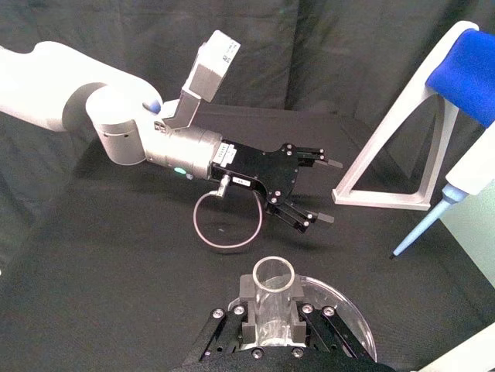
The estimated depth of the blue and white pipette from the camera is 25.7 centimetres.
